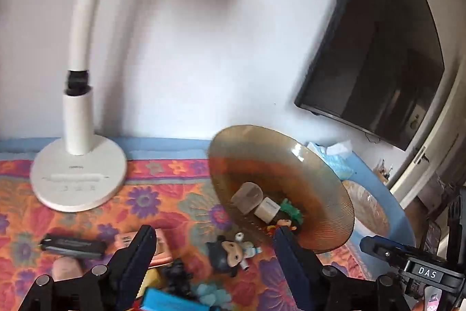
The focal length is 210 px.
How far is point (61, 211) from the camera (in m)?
0.220
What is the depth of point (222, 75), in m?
0.367
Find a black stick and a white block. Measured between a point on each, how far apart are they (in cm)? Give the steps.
Black stick: at (73, 245), depth ≈ 18.6 cm
White block: at (267, 208), depth ≈ 31.0 cm
Gap across the image ≈ 23.9 cm
Depth gap = 31.0 - 18.6 = 12.4 cm
Straight-line distance = sqrt(gap across the image^2 + depth gap^2) = sqrt(23.9^2 + 12.4^2) = 26.9 cm
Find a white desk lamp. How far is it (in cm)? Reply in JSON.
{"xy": [78, 171], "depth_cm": 25.9}
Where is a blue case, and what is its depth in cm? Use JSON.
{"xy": [178, 307], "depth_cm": 17.4}
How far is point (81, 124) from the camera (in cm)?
25.1
